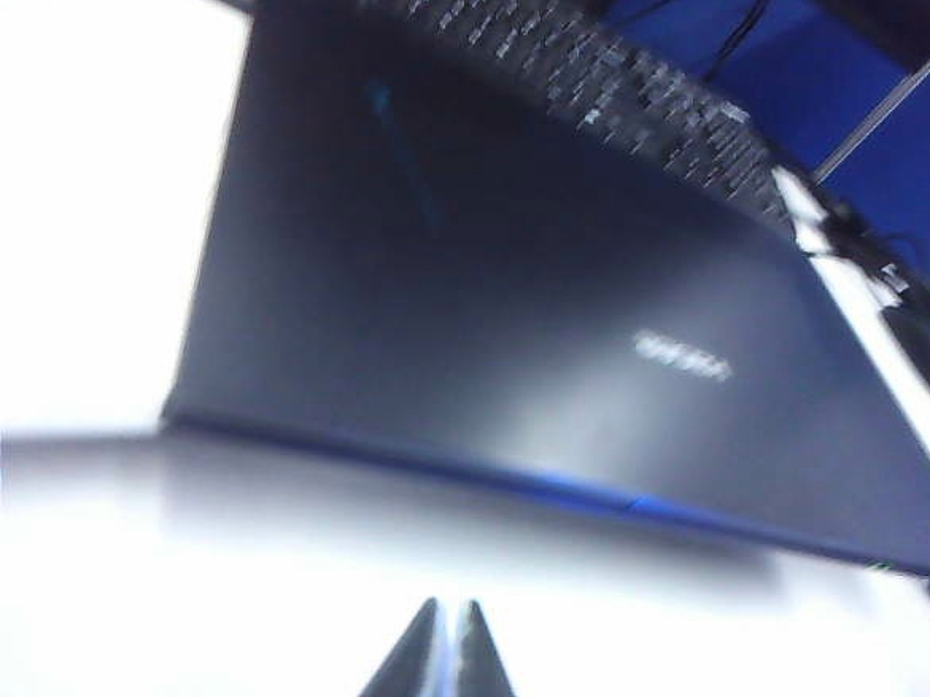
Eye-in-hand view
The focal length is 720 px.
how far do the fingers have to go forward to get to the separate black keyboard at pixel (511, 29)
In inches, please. 16.2
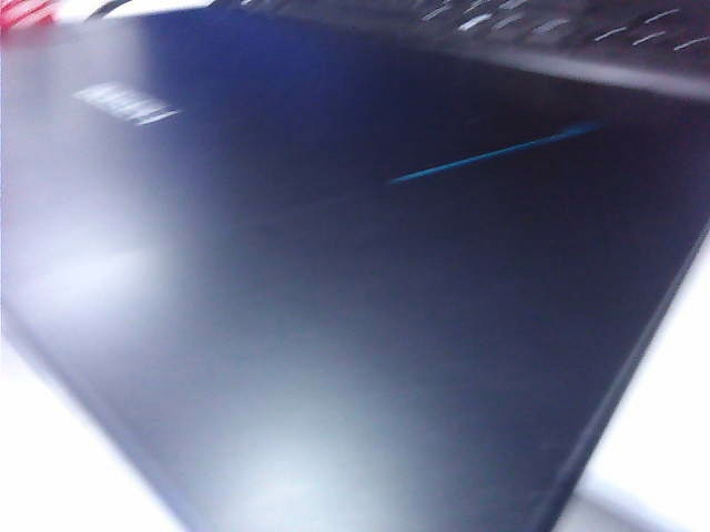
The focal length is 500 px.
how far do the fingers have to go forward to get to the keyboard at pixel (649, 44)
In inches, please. 8.6
